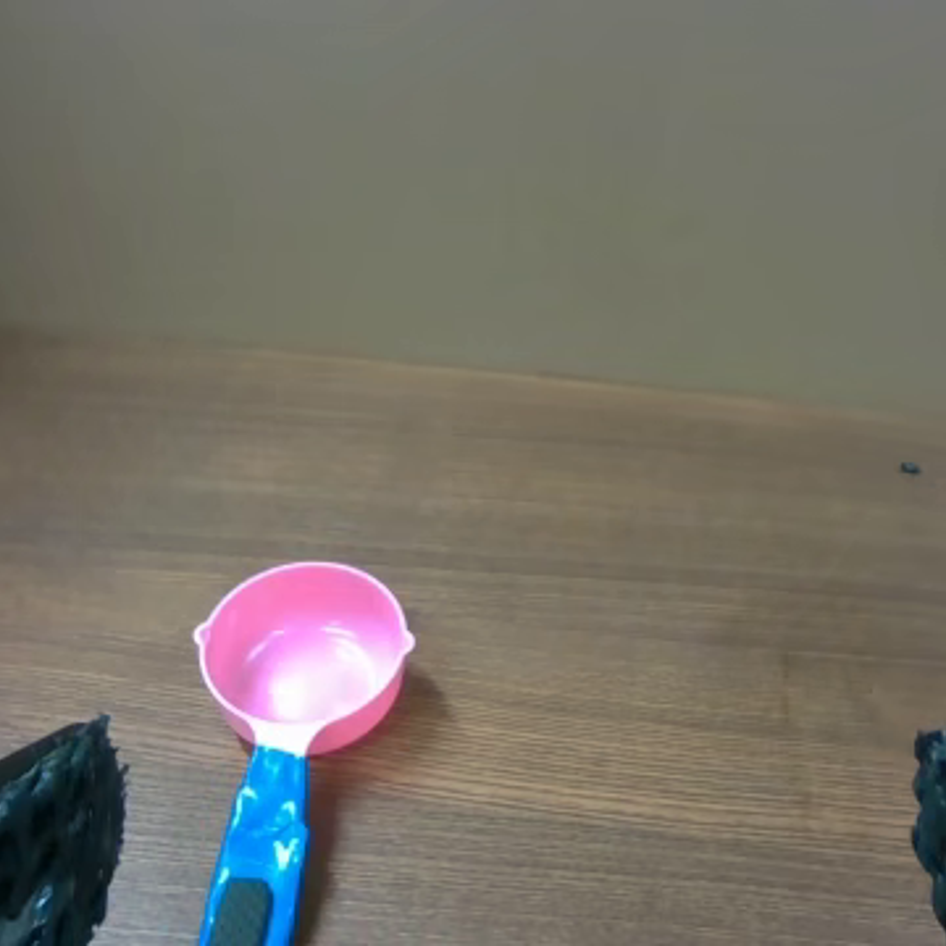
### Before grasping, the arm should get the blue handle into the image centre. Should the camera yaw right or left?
left

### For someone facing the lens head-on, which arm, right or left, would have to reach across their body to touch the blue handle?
left

